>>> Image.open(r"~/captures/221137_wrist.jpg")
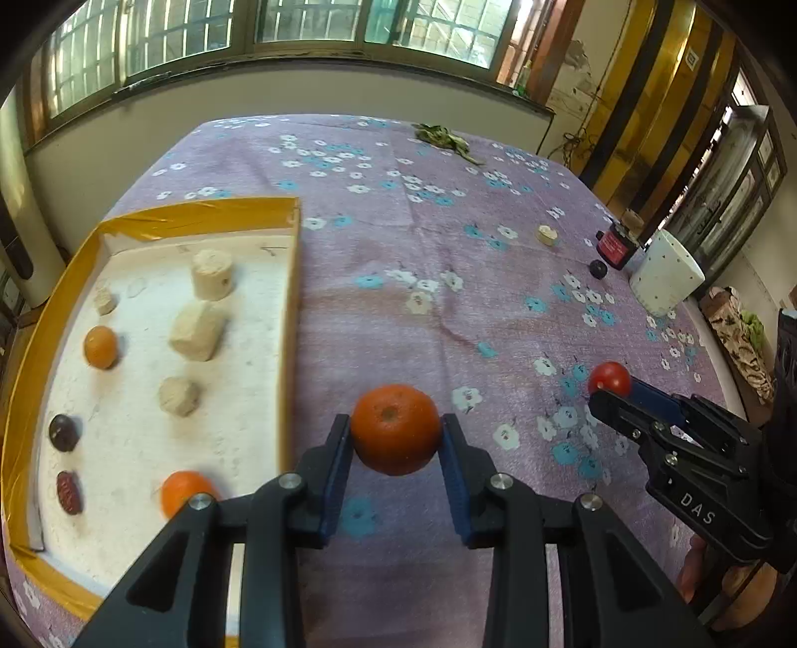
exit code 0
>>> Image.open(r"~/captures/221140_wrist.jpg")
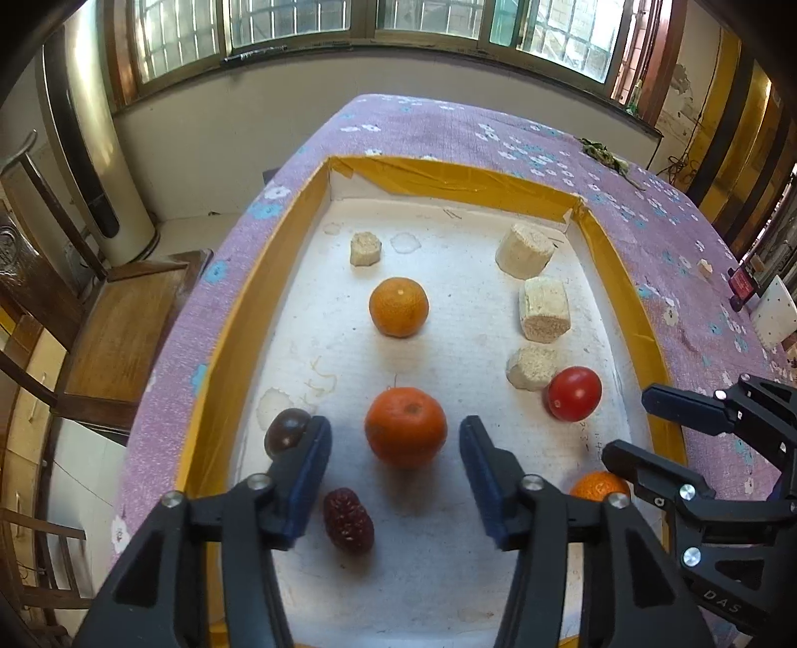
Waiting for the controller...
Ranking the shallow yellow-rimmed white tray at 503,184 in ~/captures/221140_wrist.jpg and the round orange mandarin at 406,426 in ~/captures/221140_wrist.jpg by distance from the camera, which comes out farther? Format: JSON {"estimate": "shallow yellow-rimmed white tray"}
